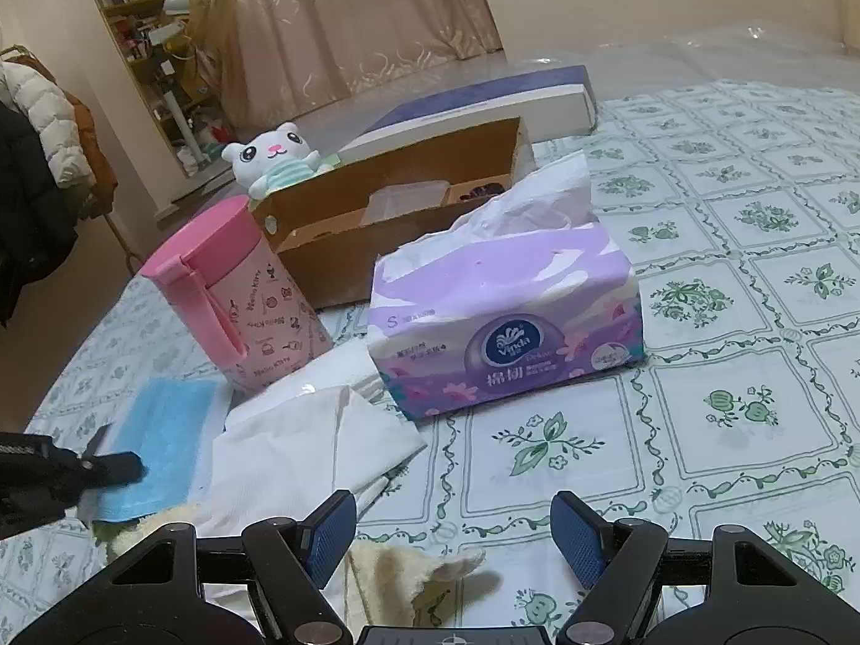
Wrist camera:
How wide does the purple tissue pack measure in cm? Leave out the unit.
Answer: 8.1
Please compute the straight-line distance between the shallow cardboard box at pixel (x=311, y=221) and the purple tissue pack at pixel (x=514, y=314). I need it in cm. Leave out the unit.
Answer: 44.3
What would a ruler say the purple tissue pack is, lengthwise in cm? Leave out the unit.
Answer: 13.2
